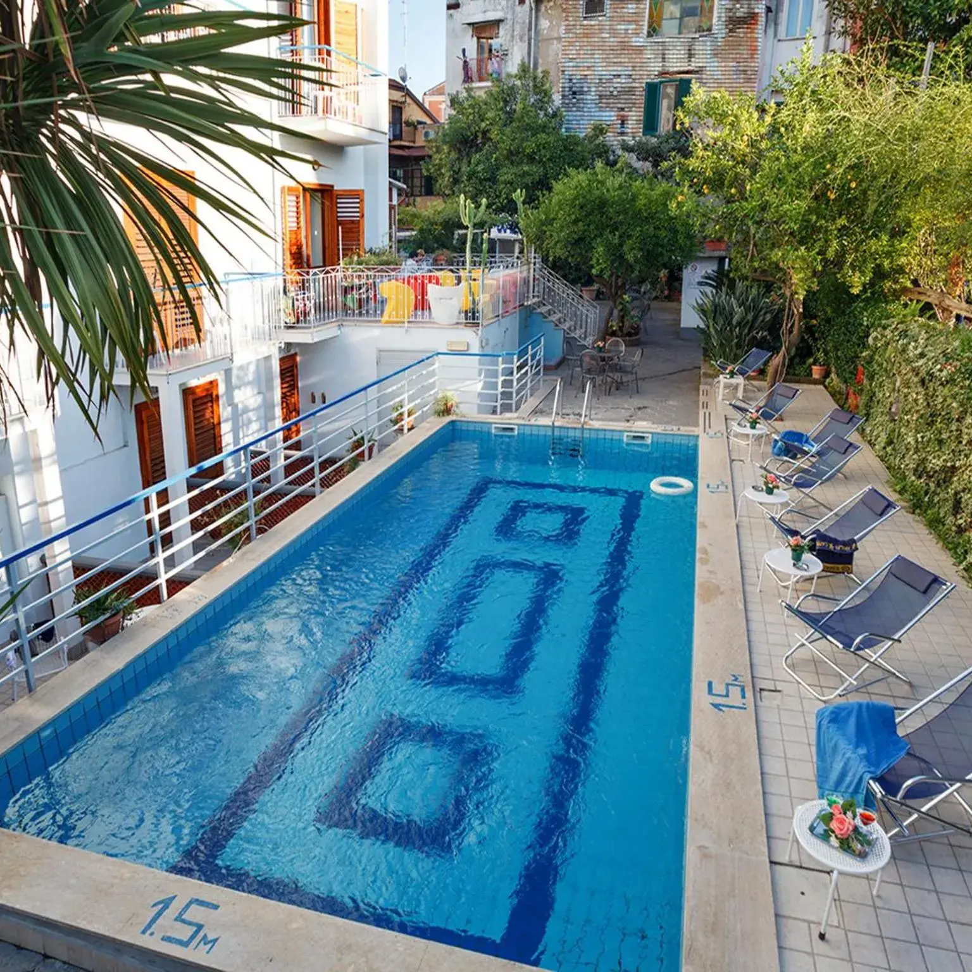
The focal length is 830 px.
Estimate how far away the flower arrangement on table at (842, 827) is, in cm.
418.4
